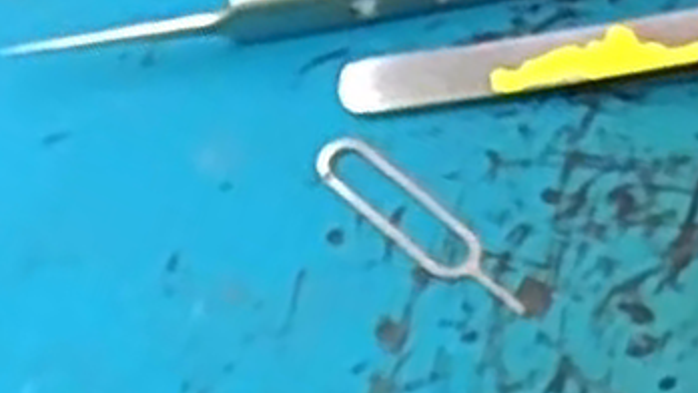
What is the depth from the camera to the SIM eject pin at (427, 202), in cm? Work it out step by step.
Opposite edges: (327, 142), (524, 315)
Actual size across the line of sight ≈ 3.2 cm
Size in the image = sqrt((524 - 327)^2 + (315 - 142)^2) = 262 px
Focal length ≈ 1580 px
Depth = focal length * actual size / size in the image = 1580 * 3.2 / 262 = 19.3 cm
